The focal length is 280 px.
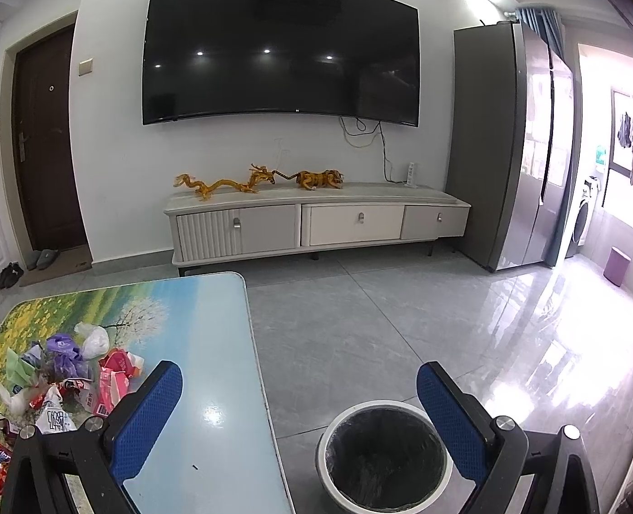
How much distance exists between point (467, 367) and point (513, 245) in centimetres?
111.7

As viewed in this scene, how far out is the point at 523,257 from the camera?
1674 millimetres

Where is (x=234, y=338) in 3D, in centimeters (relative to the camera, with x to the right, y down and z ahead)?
(-11.3, 11.1, 36.3)

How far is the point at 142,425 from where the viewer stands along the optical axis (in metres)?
0.064

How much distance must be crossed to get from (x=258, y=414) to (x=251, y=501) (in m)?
0.101

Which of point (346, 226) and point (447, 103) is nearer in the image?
point (346, 226)

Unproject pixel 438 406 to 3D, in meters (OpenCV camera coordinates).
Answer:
(0.044, 0.051, 0.082)

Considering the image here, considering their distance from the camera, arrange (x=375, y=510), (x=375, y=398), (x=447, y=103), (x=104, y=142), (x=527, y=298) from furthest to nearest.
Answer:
1. (x=447, y=103)
2. (x=527, y=298)
3. (x=104, y=142)
4. (x=375, y=398)
5. (x=375, y=510)

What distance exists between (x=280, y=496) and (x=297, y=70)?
1590mm

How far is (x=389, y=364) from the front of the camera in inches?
36.31

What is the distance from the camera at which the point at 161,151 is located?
122.8 cm

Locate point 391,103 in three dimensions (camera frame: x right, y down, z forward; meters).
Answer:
(0.458, -0.931, 1.466)

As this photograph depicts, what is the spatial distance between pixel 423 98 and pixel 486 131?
473 mm

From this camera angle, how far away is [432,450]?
1.348ft

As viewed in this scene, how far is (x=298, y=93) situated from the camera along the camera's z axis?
1.293 metres

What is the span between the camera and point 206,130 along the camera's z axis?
1269 mm

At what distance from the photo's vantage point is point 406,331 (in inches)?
43.03

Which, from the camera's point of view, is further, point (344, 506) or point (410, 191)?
point (410, 191)

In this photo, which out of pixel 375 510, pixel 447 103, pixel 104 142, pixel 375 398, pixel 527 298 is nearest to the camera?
pixel 375 510

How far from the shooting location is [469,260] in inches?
70.18

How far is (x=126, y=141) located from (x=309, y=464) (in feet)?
5.294

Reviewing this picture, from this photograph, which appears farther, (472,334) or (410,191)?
(410,191)

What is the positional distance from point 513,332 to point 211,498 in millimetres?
1430
